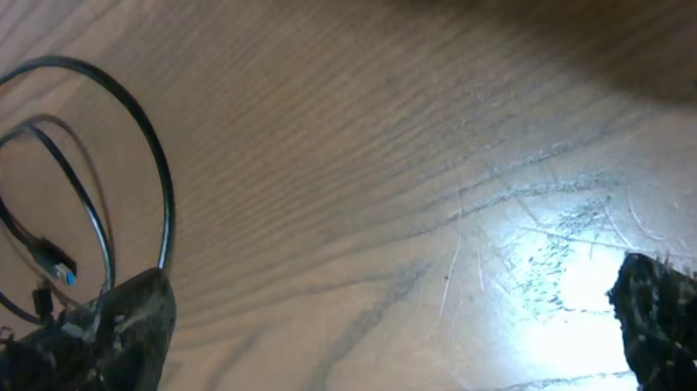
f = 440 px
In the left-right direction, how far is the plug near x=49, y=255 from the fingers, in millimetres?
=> left: 239 mm
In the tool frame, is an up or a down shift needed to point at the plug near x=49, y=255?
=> down
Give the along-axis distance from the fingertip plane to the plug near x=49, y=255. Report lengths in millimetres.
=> about 178 mm
